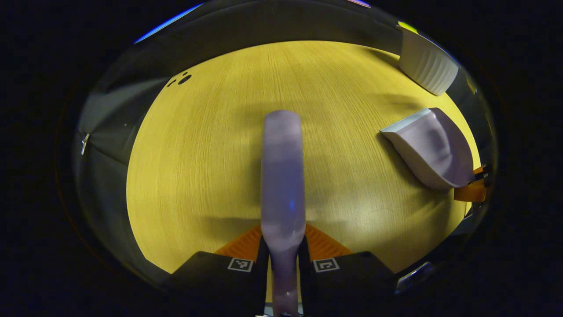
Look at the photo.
The table near <198, 167> has a depth from the camera of 17 cm.
In this image, the depth of the spot at pixel <218, 245> is roughly 13 cm.
The spot at pixel <162, 130> lies at roughly 22 cm from the camera.
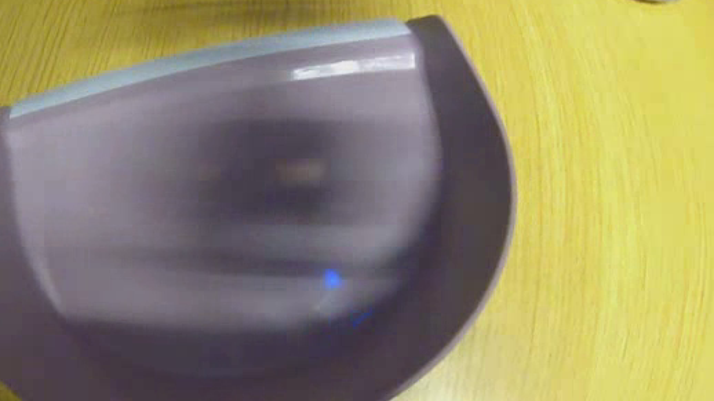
The spot at pixel <353, 364> has a depth from the camera of 13 cm.
In this image, the depth of the dustpan near <228, 228> is roughly 15 cm.
The spot at pixel <463, 113> lies at roughly 16 cm from the camera.
